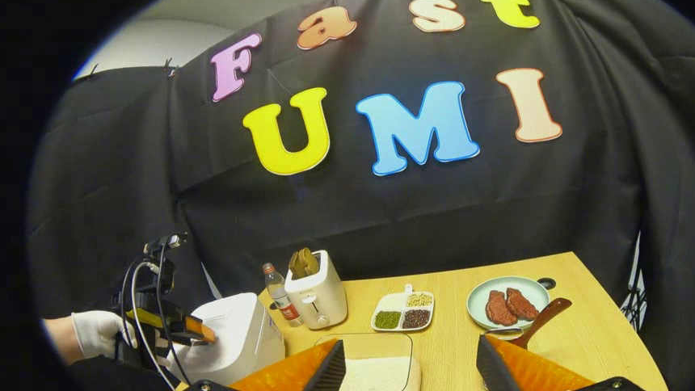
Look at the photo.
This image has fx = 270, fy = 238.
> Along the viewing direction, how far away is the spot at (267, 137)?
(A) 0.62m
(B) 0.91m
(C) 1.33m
B
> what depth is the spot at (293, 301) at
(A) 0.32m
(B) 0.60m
B
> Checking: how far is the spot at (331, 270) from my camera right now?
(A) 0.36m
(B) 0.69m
B
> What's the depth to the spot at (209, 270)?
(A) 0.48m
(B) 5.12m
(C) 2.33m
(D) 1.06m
D
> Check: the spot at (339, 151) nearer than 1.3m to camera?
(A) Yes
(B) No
A
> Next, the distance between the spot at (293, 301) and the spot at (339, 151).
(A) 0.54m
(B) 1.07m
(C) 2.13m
A
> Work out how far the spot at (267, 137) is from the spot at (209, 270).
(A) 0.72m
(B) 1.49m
A
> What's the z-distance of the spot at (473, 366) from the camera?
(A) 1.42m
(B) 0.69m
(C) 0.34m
C
